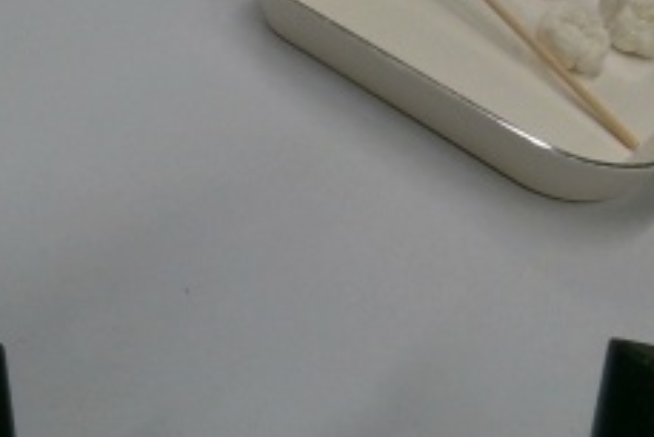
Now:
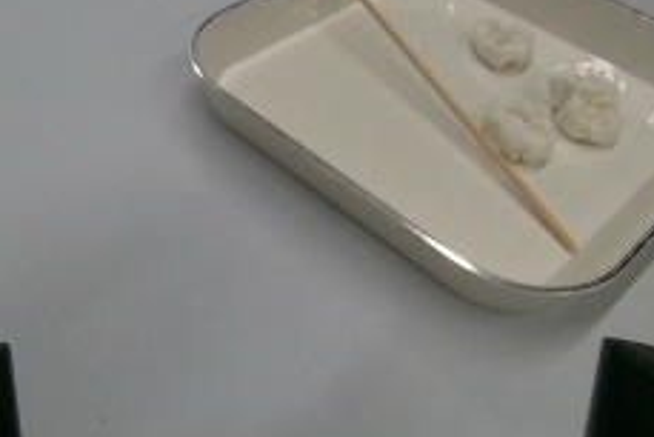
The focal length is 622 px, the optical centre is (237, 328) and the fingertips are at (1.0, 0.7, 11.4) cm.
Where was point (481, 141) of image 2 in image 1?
[536, 50]
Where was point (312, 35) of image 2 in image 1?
out of view
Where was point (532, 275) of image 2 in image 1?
[603, 156]
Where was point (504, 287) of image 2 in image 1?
[578, 162]
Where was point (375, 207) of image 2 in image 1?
[446, 95]
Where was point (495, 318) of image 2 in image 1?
[567, 208]
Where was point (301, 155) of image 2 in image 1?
[368, 51]
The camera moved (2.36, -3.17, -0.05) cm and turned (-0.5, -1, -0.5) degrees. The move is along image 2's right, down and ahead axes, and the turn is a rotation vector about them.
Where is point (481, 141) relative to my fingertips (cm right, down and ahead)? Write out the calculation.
Match in image 1: (536, 50)
Lens distortion: small
Without the rotation = (536, 50) rotated by (0.5, 1, 0.5) degrees = (553, 44)
Disparity in y = 44 - 141 = -97 px
Pixels from centre = 44 - 328 = -284 px
Depth = (focal length * move down - pixels from centre * move ahead) / disparity = (622 * (-3.17) - (-284) * (-0.05)) / (-97) = (-1971.74 - 14.2) / (-97) = -1985.94 / (-97) = 20.5 cm
Right of the camera = (x - centre x) * depth / focal length = (481 - 237) * 20.5 / 622 = 8.0 cm
Down from the camera = (y - centre y) * depth / focal length = (141 - 328) * 20.5 / 622 = -6.2 cm
From the fingertips = (right, down, depth) - fingertips = (8.0, -6.2, 20.5) - (1.0, 0.7, 11.4) = (7.0, -6.9, 9.1) cm
Is that point where the fingertips would close? no
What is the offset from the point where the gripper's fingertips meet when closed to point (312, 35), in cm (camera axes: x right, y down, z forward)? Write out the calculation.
Match in image 1: out of view, so can't triangulate
Depth: about 23.7 cm
Right of the camera = (x - centre x) * depth / focal length = (312 - 237) * 23.7 / 622 = 2.9 cm
Down from the camera = (y - centre y) * depth / focal length = (35 - 328) * 23.7 / 622 = -11.2 cm
From the fingertips = (right, down, depth) - fingertips = (2.9, -11.2, 23.7) - (1.0, 0.7, 11.4) = (1.9, -11.9, 12.3) cm
Is that point where the fingertips would close? no
